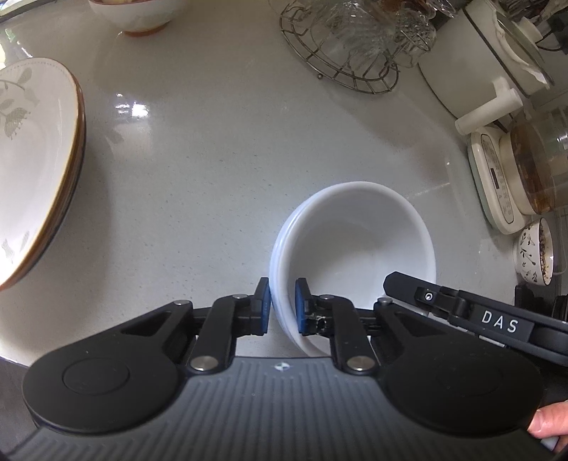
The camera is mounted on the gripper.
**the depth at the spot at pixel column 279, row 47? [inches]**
9.6 inches

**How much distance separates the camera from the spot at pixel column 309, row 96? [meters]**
0.242 meters

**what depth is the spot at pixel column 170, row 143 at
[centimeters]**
19.0 centimeters

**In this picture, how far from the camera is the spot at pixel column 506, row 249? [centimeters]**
33.3 centimeters

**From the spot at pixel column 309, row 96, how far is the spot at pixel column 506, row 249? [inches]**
15.8 inches

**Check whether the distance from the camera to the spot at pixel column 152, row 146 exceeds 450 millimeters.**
nope

